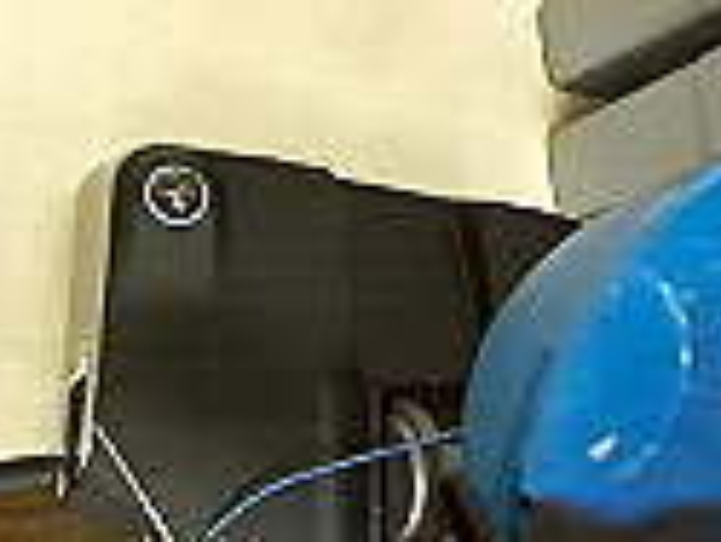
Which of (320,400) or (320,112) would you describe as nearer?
(320,400)

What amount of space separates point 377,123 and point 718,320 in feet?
2.622

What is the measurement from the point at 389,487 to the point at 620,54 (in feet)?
2.997

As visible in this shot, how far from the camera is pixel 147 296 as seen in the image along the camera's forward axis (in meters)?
0.455

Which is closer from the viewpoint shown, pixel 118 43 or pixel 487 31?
pixel 118 43

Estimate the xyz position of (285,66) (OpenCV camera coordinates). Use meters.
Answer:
(-0.123, -0.339, 0.870)

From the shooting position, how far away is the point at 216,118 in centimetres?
81.4

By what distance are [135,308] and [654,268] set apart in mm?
399

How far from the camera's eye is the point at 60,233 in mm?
705

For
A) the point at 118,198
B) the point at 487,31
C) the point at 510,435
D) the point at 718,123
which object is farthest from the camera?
the point at 487,31

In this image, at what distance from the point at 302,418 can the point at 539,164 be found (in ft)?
2.631

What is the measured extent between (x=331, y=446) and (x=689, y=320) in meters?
0.352

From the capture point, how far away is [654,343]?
185 millimetres

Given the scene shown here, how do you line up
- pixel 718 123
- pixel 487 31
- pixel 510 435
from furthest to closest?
pixel 487 31
pixel 718 123
pixel 510 435

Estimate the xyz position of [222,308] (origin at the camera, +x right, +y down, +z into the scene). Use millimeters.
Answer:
(-124, 34, 477)

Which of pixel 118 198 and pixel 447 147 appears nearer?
pixel 118 198

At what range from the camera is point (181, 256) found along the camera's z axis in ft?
1.558

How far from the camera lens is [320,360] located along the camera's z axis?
494 millimetres

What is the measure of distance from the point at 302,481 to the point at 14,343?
0.442 metres

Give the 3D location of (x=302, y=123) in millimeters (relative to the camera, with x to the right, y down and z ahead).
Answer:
(-94, -242, 865)

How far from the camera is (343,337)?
1.674 ft

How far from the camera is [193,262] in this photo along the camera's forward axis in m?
0.478

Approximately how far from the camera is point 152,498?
41.3 cm
